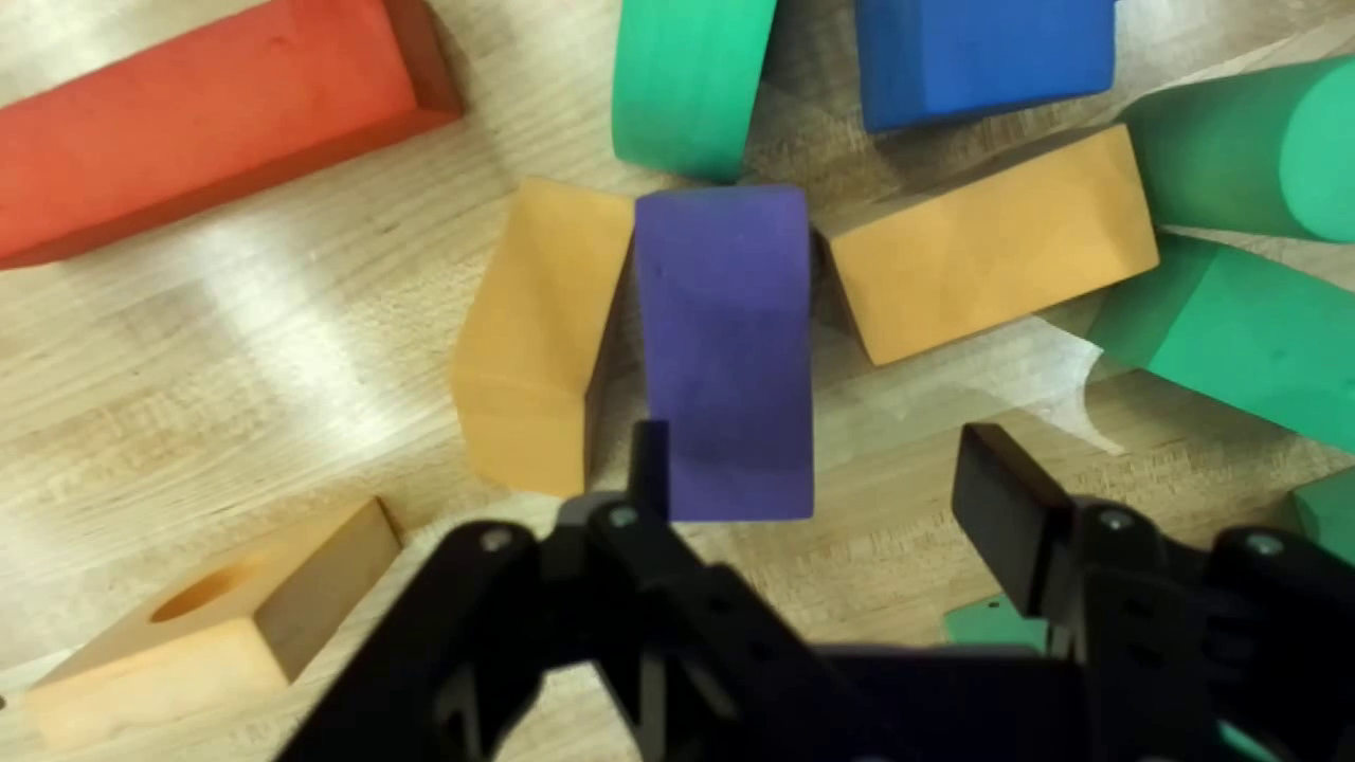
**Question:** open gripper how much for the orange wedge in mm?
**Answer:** 39 millimetres.

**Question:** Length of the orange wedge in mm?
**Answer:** 99 millimetres.

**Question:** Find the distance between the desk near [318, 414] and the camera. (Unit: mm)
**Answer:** 268 millimetres.

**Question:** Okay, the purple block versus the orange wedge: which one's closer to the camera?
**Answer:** The purple block.

